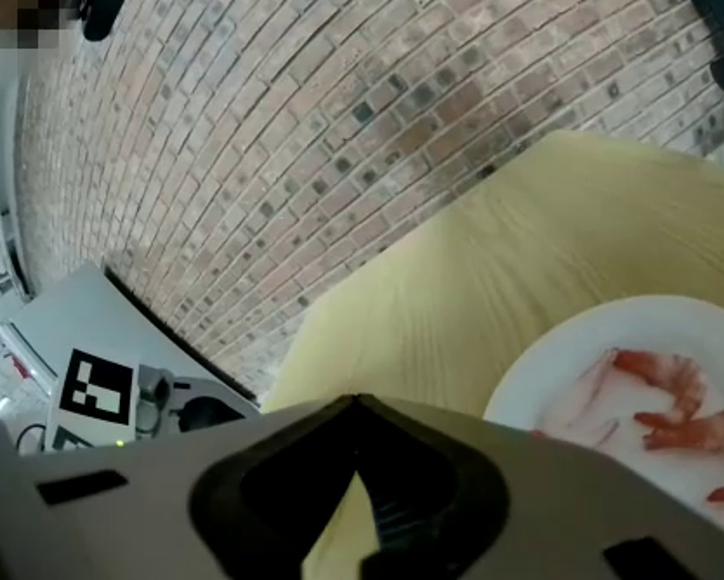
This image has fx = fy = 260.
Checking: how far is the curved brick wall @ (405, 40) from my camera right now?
410 millimetres
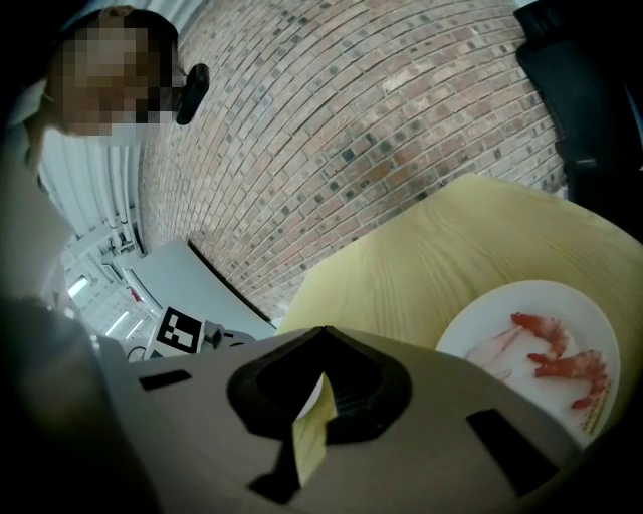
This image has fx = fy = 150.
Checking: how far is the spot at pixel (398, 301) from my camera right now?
189 millimetres
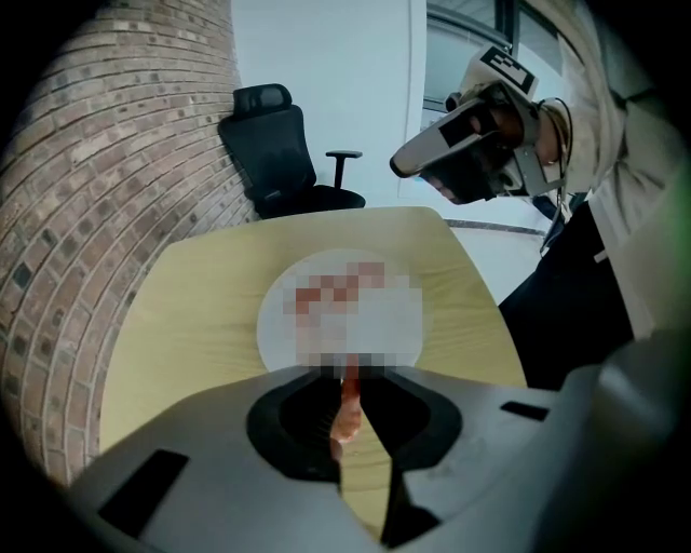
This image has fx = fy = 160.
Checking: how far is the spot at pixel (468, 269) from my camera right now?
176 millimetres
